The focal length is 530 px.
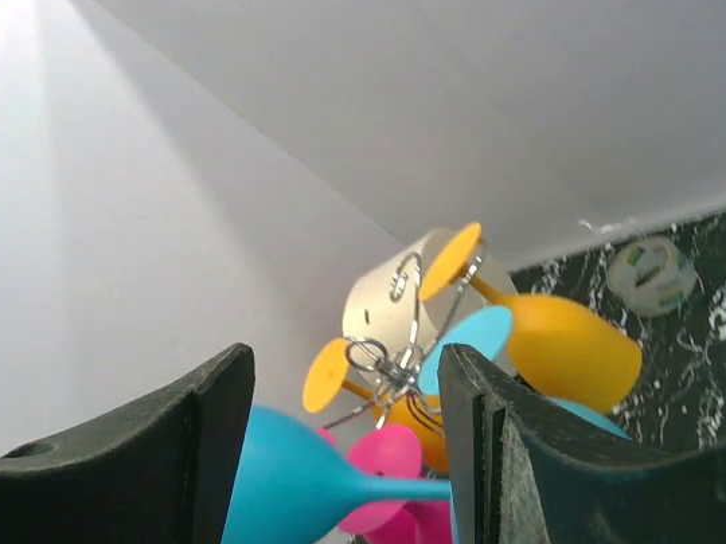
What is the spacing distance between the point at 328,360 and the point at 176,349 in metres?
0.44

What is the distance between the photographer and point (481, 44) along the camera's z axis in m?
0.69

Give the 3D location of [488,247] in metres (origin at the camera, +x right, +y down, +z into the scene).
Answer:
(0.241, -0.046, 1.013)

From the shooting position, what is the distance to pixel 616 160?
733 mm

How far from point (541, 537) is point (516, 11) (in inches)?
26.97

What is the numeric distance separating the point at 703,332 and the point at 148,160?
0.85 metres

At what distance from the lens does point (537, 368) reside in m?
0.40

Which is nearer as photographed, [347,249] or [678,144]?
[678,144]

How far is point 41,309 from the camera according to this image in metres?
0.77

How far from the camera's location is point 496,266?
841 mm

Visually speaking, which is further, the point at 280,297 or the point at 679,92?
the point at 280,297

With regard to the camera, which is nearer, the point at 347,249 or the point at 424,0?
the point at 424,0

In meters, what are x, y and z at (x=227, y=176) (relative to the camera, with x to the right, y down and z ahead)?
(-0.242, -0.170, 0.959)

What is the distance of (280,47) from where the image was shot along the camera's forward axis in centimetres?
83.7

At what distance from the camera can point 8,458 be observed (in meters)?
0.07

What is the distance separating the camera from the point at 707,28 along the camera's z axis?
1.827 ft

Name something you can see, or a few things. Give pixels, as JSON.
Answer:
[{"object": "glass", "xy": [285, 490]}, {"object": "small white roll", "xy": [652, 272]}]

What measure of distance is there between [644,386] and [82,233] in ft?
2.68
